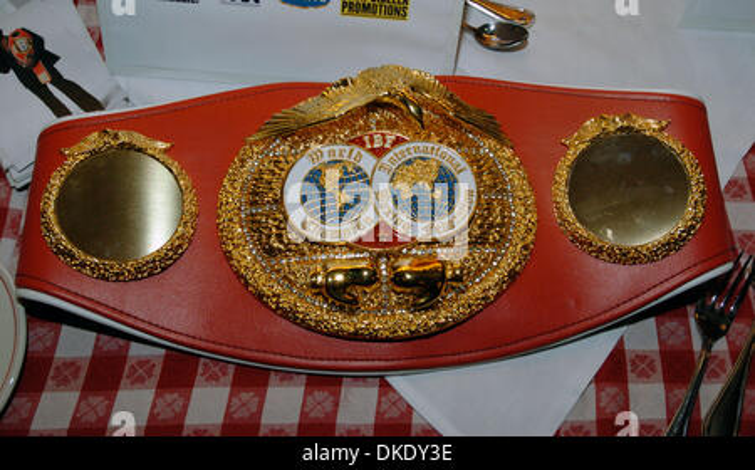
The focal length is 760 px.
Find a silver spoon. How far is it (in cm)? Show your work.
Position in the image: (500, 36)
Opposite edges: (465, 27), (525, 39)
Span in the image = √((525 − 465)² + (39 − 27)²) = 61 px
Physical span ≈ 5.9 cm
Depth = focal length × physical span / span in the image = 760 × 5.9 / 61 = 73.5 cm
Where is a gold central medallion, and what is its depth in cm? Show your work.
Position in the image: (376, 210)
Opposite edges: (218, 220), (534, 200)
Span in the image = √((534 − 218)² + (220 − 200)²) = 317 px
Physical span ≈ 24.9 cm
Depth = focal length × physical span / span in the image = 760 × 24.9 / 317 = 59.7 cm
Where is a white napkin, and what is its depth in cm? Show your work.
Position in the image: (509, 390)
Opposite edges: (416, 410), (623, 333)
Span in the image = √((623 − 416)² + (410 − 333)²) = 221 px
Physical span ≈ 17.7 cm
Depth = focal length × physical span / span in the image = 760 × 17.7 / 221 = 60.9 cm
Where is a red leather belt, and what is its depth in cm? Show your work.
Position in the image: (274, 339)
Opposite edges: (22, 254), (727, 224)
Span in the image = √((727 − 22)² + (254 − 224)²) = 706 px
Physical span ≈ 55.7 cm
Depth = focal length × physical span / span in the image = 760 × 55.7 / 706 = 60.0 cm
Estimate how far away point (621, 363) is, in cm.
62.9
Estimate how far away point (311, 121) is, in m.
0.62
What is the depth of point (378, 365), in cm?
59.1
